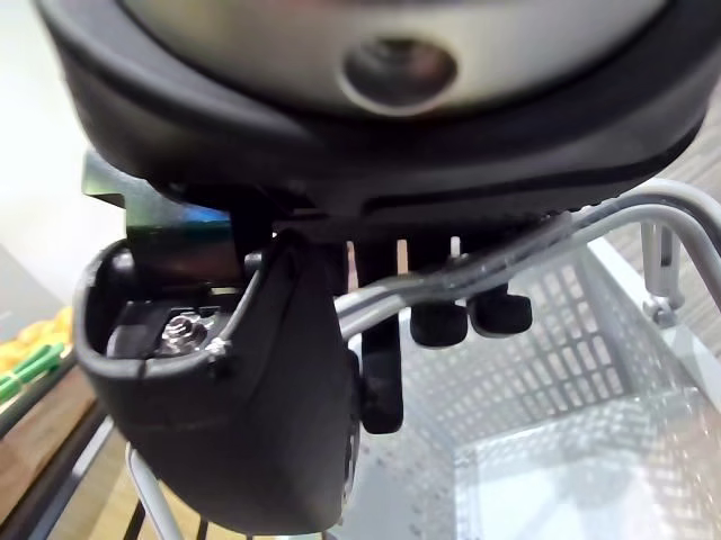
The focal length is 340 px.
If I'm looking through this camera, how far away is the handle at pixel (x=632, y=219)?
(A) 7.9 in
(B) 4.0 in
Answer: B
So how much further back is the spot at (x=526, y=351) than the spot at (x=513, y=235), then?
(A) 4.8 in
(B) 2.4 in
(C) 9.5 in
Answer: C
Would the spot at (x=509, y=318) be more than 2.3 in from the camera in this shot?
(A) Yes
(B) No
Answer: A
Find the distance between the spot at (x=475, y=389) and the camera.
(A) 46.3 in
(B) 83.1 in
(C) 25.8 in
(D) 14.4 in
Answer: D
